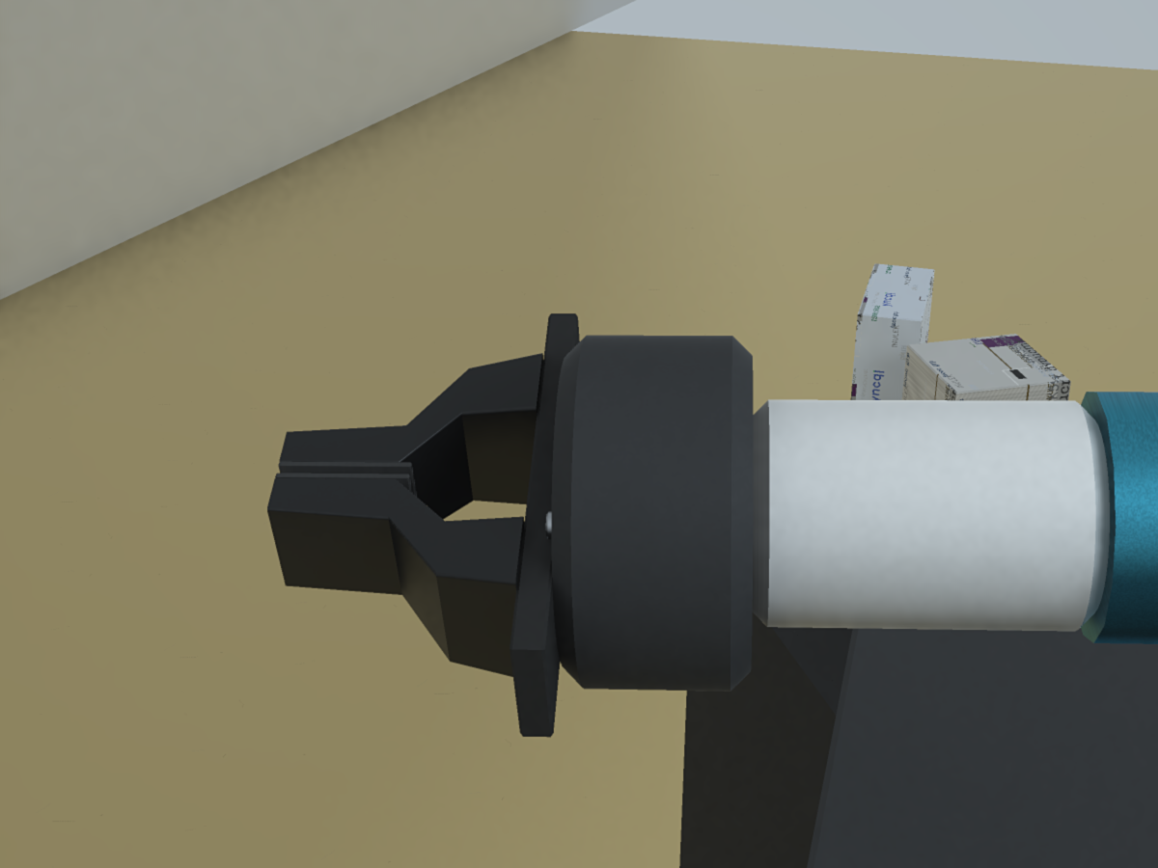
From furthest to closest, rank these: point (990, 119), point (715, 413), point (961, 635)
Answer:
point (990, 119) → point (961, 635) → point (715, 413)

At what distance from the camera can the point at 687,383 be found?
32.7 cm

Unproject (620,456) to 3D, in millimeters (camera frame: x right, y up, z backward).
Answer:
(7, -4, -320)

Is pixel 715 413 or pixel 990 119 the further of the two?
pixel 990 119

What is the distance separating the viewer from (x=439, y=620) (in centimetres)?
33.7

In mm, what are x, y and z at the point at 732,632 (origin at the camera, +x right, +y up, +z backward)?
(27, -34, -324)

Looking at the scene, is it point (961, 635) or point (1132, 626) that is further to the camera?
point (961, 635)

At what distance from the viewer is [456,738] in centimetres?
204.4

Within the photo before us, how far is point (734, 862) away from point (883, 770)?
2.640ft

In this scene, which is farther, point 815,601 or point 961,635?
point 961,635

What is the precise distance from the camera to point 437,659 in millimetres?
2183

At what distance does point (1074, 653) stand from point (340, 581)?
31.2 centimetres

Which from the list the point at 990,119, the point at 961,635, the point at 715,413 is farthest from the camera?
the point at 990,119

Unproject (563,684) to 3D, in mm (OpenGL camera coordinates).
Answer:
(-18, -288, -2139)

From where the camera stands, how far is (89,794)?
6.404ft

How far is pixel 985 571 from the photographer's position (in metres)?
0.327

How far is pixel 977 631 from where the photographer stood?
1.965 ft

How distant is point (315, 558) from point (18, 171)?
2944 millimetres

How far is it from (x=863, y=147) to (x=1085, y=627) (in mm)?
3663

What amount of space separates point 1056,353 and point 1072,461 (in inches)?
107.86

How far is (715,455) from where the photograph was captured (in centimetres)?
31.9

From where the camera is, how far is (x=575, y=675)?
0.338 meters

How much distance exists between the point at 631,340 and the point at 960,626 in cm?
8.0
